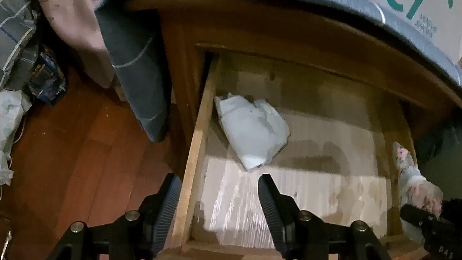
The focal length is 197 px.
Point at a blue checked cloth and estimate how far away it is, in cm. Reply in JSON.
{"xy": [145, 83], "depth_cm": 20.7}
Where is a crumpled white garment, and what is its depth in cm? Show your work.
Position in the image: (254, 128)
Edge pixels: (239, 95), (271, 160)
Size in the image = √((271 − 239)² + (160 − 95)²) = 72 px
Physical size ≈ 9.7 cm
Depth = focal length × physical size / size in the image = 197 × 9.7 / 72 = 26.5 cm
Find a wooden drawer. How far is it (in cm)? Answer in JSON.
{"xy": [194, 140], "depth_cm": 20.3}
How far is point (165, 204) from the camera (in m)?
0.087
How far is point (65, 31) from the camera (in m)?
0.386
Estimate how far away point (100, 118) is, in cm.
57.4
